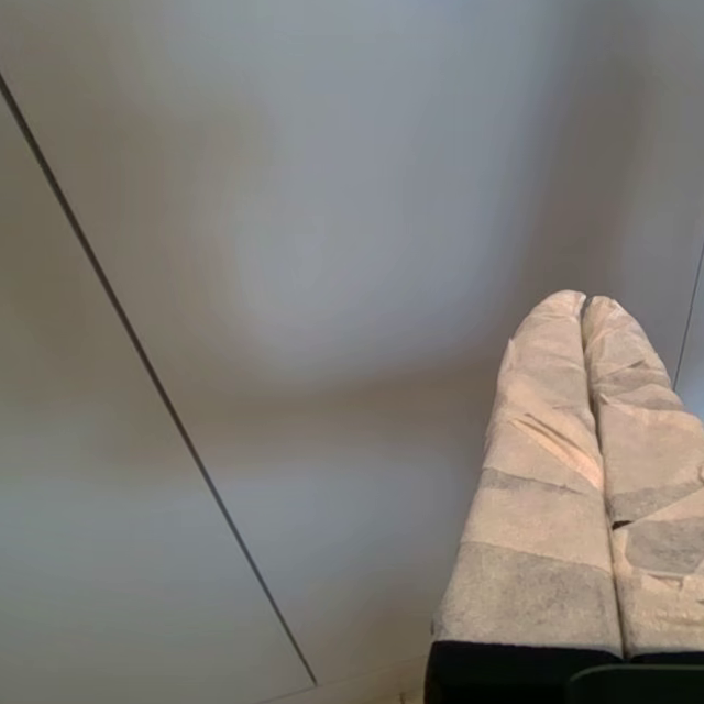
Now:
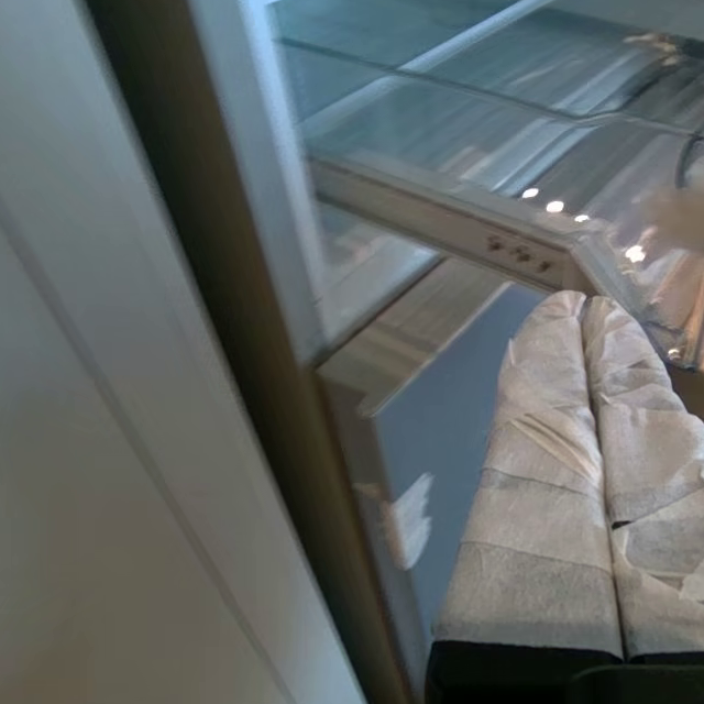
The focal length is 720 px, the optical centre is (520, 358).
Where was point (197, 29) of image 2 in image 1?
out of view
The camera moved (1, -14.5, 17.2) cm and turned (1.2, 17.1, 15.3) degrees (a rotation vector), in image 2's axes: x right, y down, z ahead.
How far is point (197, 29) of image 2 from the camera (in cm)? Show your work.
Same point in image 1: out of view, so can't triangulate
Estimated depth ≈ 30.9 cm
